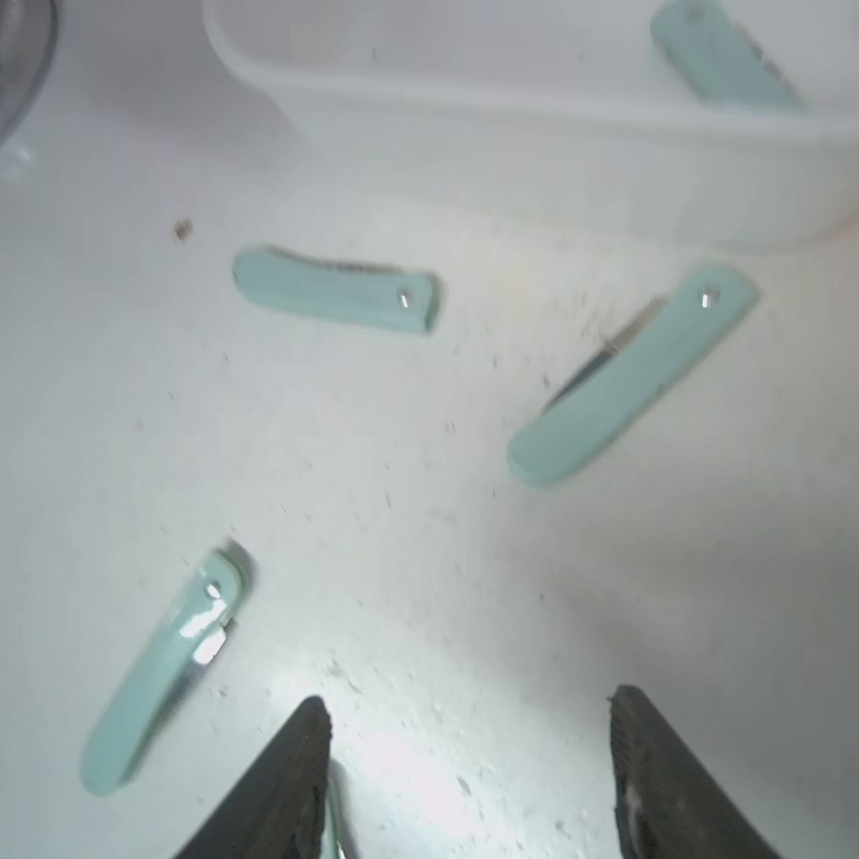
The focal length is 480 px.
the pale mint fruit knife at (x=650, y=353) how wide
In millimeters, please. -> 25 millimeters
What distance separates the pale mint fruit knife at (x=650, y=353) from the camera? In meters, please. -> 0.172 meters
